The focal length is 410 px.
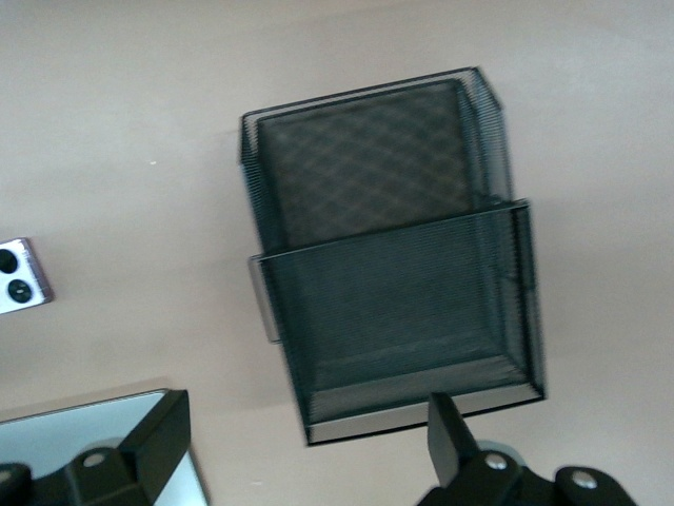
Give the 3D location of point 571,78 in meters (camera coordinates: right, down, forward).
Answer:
(0.274, -0.208, 0.477)

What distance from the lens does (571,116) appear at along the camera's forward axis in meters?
0.487

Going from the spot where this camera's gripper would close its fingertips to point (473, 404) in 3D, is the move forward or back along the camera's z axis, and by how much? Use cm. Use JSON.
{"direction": "forward", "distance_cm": 25.5}

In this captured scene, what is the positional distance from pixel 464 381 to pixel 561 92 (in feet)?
1.174

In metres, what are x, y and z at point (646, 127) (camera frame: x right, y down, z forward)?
(0.373, -0.155, 0.491)

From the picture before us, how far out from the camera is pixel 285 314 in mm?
425

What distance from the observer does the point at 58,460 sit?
1.875 feet

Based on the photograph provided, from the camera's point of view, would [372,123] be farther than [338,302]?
No

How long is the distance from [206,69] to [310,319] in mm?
327

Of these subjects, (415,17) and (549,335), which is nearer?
(415,17)

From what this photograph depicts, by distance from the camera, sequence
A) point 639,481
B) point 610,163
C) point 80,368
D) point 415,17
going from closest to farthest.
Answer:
point 415,17 → point 610,163 → point 80,368 → point 639,481

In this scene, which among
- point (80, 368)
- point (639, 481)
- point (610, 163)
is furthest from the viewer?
point (639, 481)

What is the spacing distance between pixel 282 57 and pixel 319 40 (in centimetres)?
4.6

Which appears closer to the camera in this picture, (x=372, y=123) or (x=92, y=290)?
(x=372, y=123)

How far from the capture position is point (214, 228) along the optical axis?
0.509 meters

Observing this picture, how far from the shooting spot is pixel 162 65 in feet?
1.530

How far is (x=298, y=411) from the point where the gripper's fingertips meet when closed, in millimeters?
264

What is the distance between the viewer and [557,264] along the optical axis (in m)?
0.527

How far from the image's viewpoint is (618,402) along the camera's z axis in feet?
1.886

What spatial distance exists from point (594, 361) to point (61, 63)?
0.772 metres

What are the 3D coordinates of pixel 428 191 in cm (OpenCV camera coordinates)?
(10.9, -7.8, 50.3)

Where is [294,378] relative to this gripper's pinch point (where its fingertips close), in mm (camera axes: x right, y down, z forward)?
(-35, 65, 245)

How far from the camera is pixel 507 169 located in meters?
0.380

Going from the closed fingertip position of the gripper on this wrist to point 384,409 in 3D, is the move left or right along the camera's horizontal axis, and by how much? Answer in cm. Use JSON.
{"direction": "right", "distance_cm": 5.8}

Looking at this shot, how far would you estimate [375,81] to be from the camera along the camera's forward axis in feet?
1.556

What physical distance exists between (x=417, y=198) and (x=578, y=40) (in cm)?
25.7

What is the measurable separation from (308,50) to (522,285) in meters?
0.348
